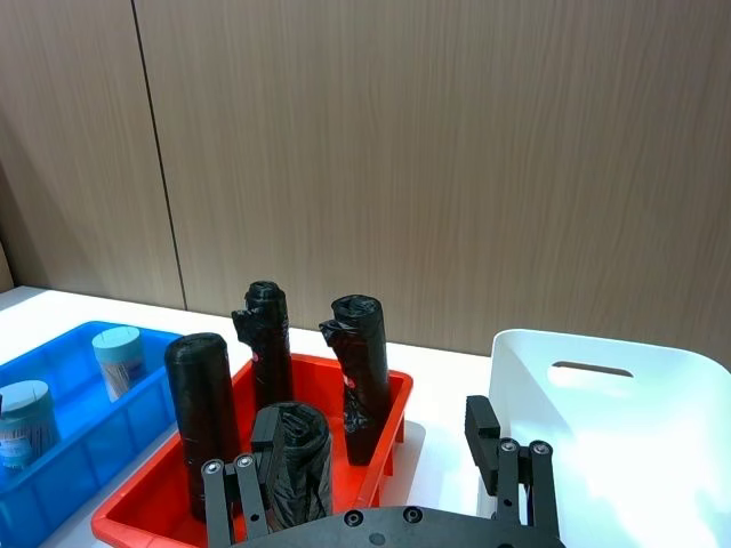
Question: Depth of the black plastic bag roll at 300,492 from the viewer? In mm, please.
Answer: 238 millimetres.

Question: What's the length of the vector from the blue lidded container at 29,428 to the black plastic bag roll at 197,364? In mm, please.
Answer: 205 millimetres.

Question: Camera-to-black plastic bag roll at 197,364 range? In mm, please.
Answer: 323 millimetres.

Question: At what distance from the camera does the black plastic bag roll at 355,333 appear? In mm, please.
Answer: 382 millimetres.

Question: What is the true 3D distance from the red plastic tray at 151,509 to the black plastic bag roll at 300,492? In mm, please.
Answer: 178 millimetres.

